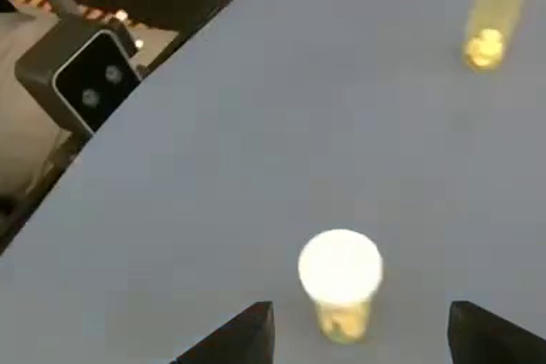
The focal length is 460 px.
Do you know how wide the white cap at pixel (339, 264) is? No need to be exact.

28 mm.

From where this photo was taken, how far away is the pale yellow bottle at pixel (488, 33)? No need to be exact.

244 mm.

